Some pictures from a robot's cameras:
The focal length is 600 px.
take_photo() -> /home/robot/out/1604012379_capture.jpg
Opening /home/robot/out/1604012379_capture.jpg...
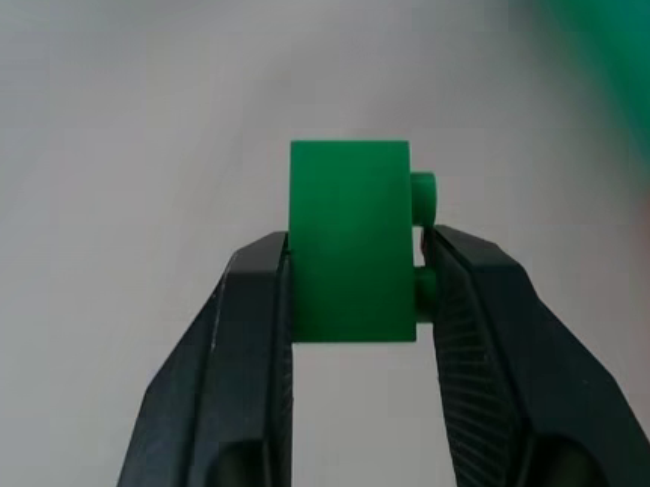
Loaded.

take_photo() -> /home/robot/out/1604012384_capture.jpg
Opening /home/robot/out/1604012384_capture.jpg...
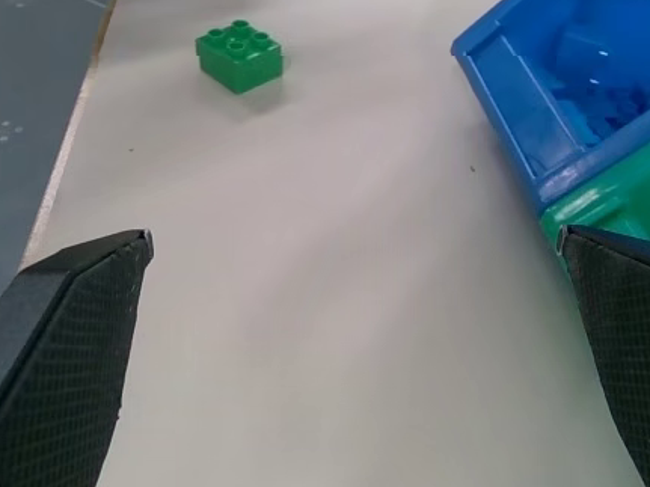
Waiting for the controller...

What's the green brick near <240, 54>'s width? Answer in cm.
4.1

